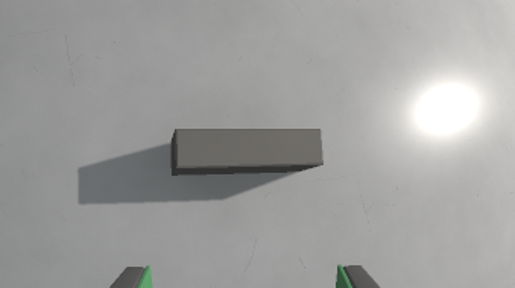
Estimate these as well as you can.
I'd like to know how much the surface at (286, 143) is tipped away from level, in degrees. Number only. 0
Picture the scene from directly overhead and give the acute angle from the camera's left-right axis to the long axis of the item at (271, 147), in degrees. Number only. 3
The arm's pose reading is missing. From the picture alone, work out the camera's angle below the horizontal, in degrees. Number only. 72
